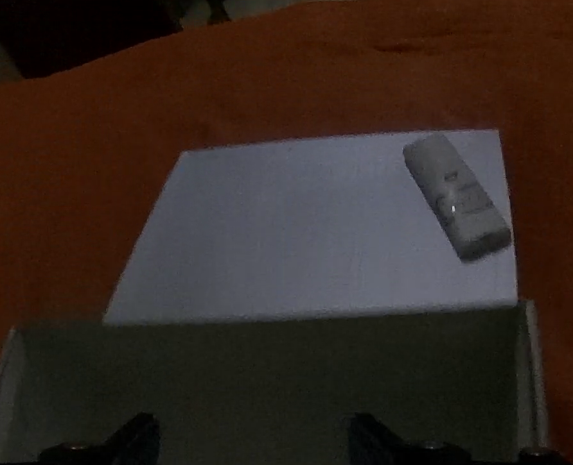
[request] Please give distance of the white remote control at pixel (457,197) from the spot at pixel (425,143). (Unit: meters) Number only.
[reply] 0.073
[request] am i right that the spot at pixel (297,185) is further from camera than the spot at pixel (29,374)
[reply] yes
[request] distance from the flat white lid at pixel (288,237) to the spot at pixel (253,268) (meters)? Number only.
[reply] 0.044
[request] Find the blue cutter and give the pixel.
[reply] not in frame
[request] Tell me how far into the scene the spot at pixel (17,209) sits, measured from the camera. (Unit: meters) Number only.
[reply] 0.691
